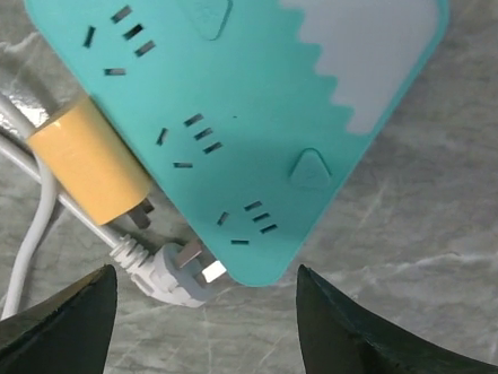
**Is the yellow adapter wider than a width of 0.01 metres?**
yes

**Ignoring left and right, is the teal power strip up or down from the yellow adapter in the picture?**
up

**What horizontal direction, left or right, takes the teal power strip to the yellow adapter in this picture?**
left

